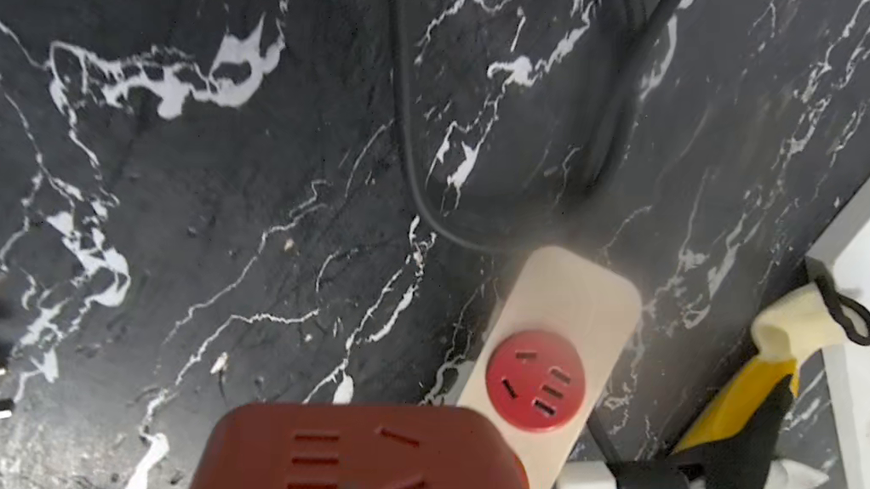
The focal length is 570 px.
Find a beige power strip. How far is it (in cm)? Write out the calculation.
Pixel: (575, 299)
Endpoints: (483, 343), (596, 403)
Apparent size = √((596 - 483)² + (403 - 343)²) = 128 px
Physical size ≈ 4.7 cm
Depth = focal length · physical size / apparent size = 570 · 4.7 / 128 = 20.9 cm
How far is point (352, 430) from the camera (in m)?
0.093
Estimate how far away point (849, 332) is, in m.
0.342
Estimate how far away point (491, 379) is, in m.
0.218
